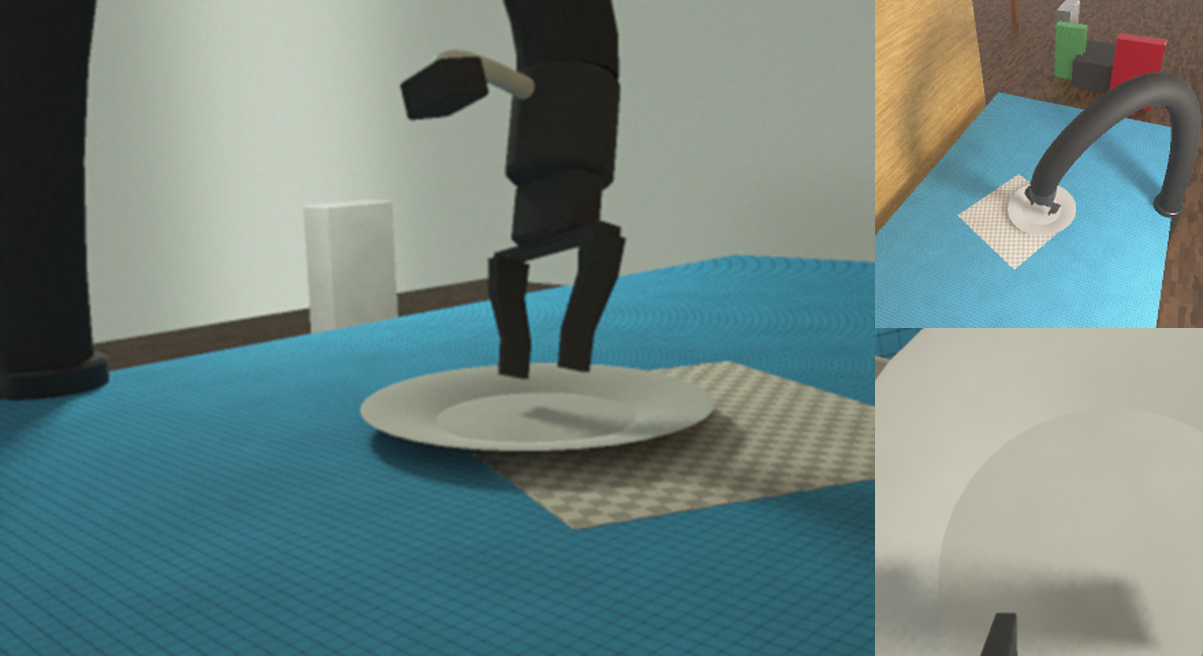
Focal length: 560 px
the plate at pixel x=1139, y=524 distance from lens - 182 millimetres.
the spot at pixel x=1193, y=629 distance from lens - 177 millimetres.
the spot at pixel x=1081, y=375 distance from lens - 183 millimetres.
